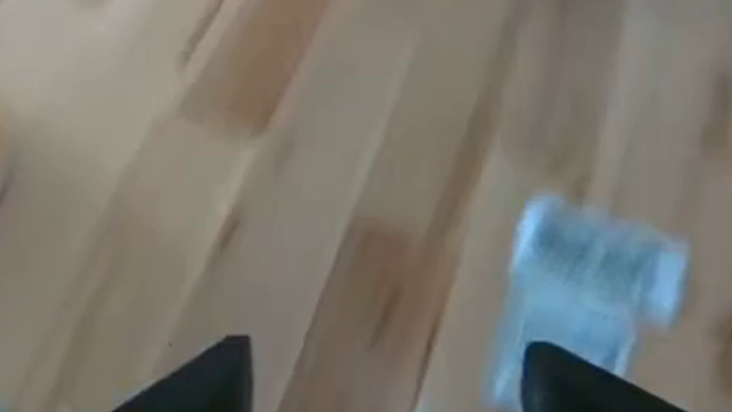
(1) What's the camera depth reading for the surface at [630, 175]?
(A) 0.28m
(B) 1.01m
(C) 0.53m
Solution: (A)
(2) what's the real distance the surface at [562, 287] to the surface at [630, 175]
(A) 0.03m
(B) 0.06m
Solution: (B)
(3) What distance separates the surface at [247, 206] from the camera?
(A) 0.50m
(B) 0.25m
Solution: (B)
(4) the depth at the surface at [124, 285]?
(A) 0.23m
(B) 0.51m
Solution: (A)
